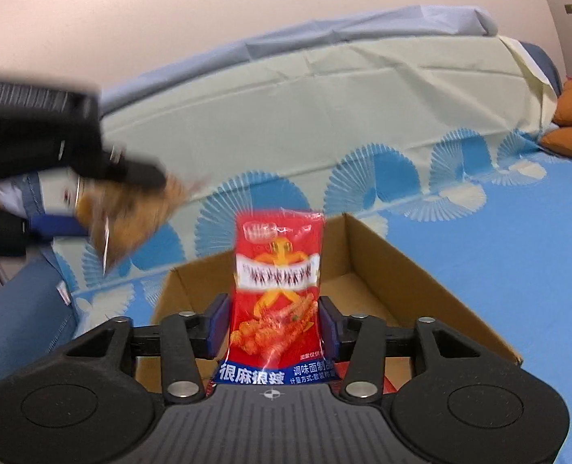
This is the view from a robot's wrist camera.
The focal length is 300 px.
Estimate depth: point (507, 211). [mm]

Around 532 millimeters.

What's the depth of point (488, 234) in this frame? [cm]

48.7 centimeters.

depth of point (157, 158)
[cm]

That's 62.5 centimeters.

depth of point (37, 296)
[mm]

Looks like 473 millimeters.

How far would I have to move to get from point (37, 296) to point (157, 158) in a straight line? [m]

Just about 0.417 meters.

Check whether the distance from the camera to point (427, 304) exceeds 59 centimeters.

No

